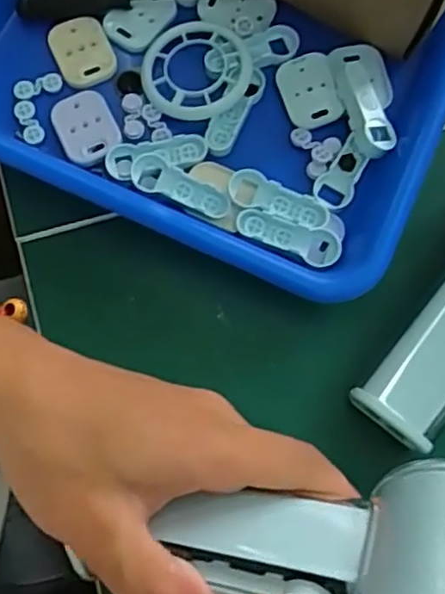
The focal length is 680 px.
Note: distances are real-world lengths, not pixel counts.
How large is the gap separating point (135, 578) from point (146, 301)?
151 millimetres

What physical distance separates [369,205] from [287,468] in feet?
0.502

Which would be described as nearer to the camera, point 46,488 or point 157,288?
point 46,488

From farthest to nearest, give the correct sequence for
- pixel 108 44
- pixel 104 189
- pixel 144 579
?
pixel 108 44
pixel 104 189
pixel 144 579

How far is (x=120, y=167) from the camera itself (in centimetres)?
33.8

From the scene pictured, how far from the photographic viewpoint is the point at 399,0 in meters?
0.306

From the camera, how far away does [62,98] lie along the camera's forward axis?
34.7 centimetres

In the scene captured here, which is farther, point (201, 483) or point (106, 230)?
point (106, 230)

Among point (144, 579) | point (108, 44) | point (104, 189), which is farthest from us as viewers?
point (108, 44)

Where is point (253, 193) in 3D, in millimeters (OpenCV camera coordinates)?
(15, -52, 334)

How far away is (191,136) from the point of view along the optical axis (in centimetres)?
33.8

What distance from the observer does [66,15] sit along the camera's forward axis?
35.8 centimetres

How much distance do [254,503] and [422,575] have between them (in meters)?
0.058

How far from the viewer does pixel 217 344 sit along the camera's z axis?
324 mm

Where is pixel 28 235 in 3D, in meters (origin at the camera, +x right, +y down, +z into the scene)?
(-0.097, -0.031, 0.334)

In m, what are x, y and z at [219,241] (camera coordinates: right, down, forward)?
(-0.001, -0.026, 0.307)

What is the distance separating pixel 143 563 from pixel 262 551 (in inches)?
1.48

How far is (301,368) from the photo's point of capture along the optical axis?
0.318m

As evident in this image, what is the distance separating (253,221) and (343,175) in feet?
0.173

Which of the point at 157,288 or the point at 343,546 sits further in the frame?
the point at 157,288

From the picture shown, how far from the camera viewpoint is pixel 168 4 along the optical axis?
0.358 m

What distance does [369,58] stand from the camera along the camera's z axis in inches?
13.94
